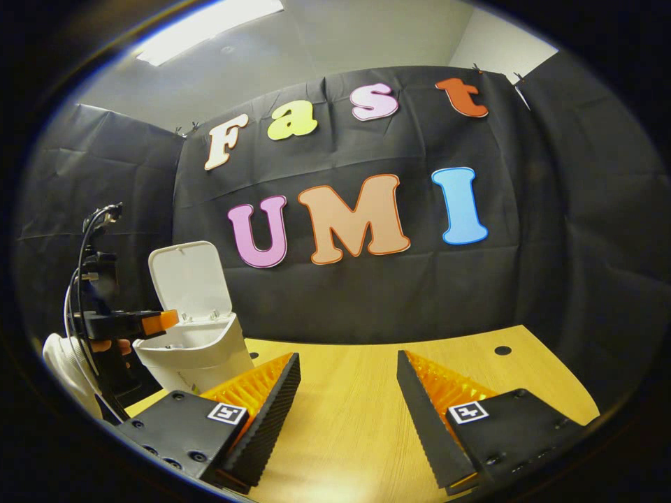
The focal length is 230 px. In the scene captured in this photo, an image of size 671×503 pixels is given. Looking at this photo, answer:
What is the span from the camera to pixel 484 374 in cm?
37.0

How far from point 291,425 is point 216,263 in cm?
40.5

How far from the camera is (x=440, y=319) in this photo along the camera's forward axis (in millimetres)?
659

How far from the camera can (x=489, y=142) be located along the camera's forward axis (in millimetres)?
602

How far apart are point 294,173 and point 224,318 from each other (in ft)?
2.066

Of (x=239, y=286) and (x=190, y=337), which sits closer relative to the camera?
(x=190, y=337)

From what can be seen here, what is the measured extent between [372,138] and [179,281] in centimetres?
76.8

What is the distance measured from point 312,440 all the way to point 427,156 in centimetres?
92.3

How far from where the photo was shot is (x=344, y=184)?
2.458ft

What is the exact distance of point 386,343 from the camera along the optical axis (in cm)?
71.4

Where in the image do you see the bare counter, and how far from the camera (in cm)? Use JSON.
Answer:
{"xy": [349, 411], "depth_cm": 35.9}

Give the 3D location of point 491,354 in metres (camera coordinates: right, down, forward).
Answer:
(0.410, 0.296, 0.441)

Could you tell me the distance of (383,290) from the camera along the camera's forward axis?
715mm

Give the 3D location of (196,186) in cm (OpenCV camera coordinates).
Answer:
(-71.6, -39.8, 99.1)

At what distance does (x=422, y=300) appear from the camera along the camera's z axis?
0.678 meters

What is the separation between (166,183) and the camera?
100.7 cm

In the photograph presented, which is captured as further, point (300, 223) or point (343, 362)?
point (300, 223)
